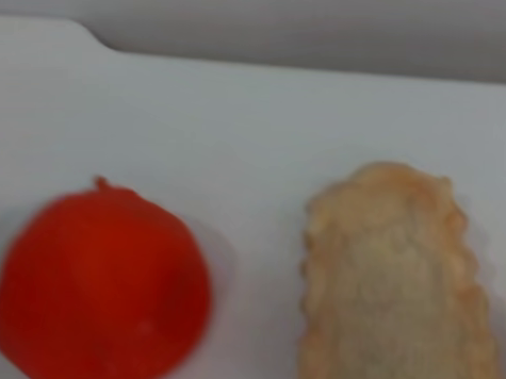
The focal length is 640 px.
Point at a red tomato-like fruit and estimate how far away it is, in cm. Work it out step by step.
Location: (100, 308)
Endpoints: (12, 243), (191, 349)
Size in the image = sqrt((191 - 12)**2 + (349 - 243)**2) = 208 px
Actual size ~ 8.5 cm
Depth = focal length * actual size / size in the image = 640 * 8.5 / 208 = 26.2 cm
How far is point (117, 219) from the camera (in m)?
0.267
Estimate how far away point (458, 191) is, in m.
0.290
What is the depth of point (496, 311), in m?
0.256
